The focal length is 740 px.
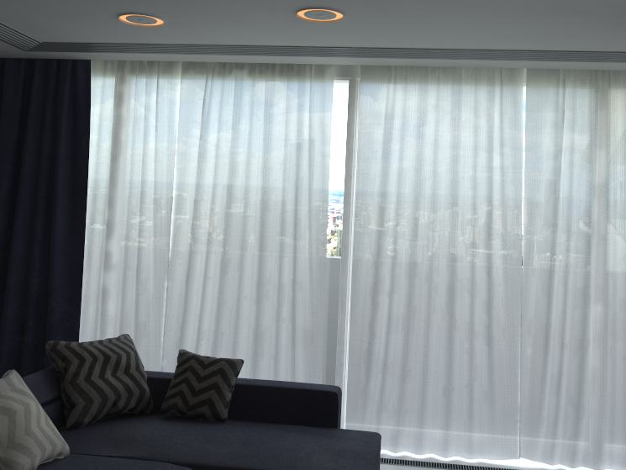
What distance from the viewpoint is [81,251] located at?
5292mm

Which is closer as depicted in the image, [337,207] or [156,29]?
[156,29]

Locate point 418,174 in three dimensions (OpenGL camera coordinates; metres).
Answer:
(0.71, 0.40, -4.92)

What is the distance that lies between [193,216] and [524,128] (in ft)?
7.79

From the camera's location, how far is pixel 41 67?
5.32m

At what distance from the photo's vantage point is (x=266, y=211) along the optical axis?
5129 mm

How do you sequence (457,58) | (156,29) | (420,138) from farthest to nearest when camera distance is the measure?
(420,138)
(457,58)
(156,29)

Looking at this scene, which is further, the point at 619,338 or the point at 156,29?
the point at 619,338

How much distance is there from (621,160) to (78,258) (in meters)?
3.75

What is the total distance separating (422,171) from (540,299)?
3.71 feet

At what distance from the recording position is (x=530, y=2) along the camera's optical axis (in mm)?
3392

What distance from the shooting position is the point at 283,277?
203 inches

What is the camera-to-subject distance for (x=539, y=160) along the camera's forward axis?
4.84 metres

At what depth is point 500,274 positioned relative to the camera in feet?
16.1

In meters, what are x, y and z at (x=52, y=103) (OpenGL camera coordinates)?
(-1.87, 0.94, -5.31)

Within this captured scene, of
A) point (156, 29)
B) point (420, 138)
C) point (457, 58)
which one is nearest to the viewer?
point (156, 29)

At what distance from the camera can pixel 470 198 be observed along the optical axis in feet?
16.1

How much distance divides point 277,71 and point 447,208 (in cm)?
152

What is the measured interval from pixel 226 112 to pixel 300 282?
1303 millimetres

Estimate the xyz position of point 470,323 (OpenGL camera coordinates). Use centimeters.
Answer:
(103, -57, -491)

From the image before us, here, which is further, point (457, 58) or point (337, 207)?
point (337, 207)

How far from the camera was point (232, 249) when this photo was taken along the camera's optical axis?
520 cm

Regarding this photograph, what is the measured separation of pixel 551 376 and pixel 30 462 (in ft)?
10.3
